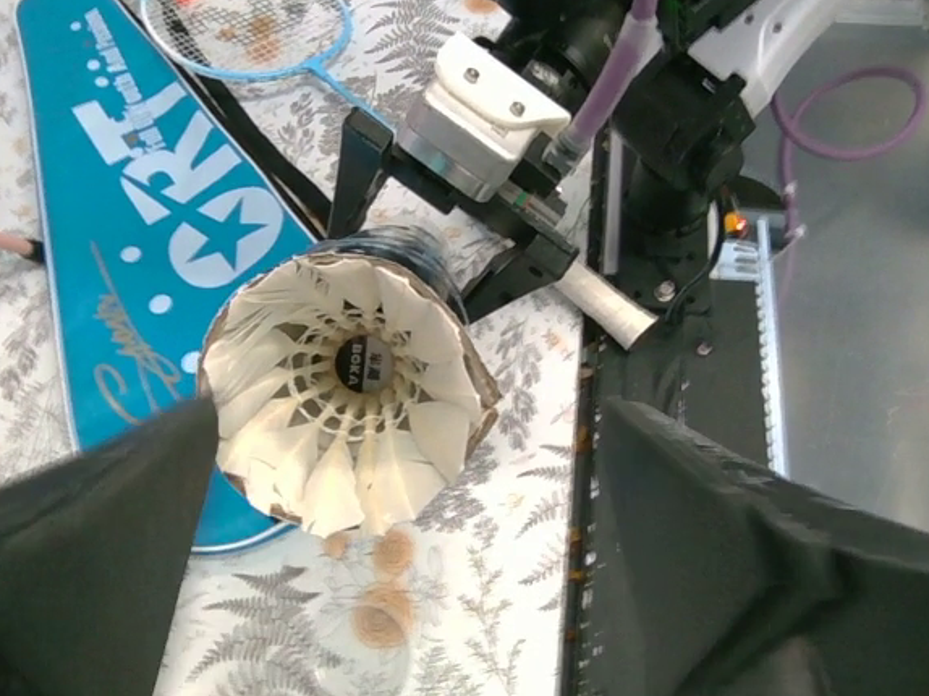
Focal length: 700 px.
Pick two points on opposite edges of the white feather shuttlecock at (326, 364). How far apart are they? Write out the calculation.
Actual size ~ 6.5 cm
Opposite edges: (276, 267), (407, 520)
Size in pixels = sqrt((407 - 276)**2 + (520 - 267)**2) = 285 px
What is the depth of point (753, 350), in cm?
51.5
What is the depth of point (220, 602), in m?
0.462
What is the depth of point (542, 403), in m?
0.513
